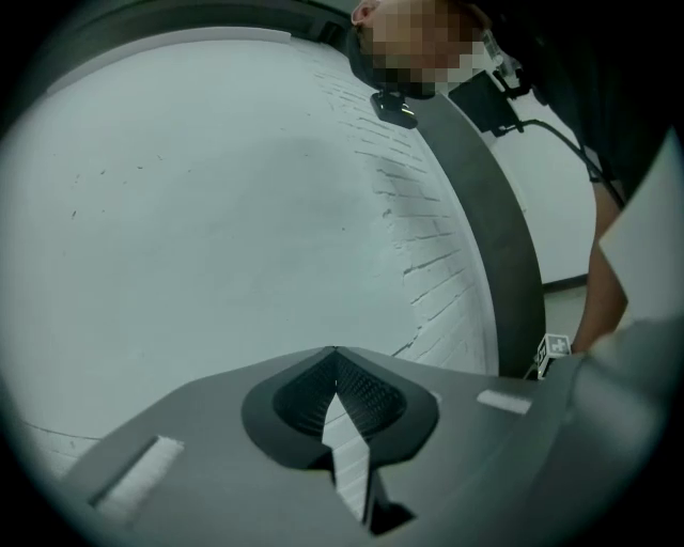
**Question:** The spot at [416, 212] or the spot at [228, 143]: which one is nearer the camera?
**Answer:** spot at [228, 143]

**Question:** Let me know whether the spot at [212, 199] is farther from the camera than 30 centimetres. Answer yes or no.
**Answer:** no

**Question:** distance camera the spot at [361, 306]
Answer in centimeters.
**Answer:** 26

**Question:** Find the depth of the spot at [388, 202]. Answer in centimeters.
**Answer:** 35

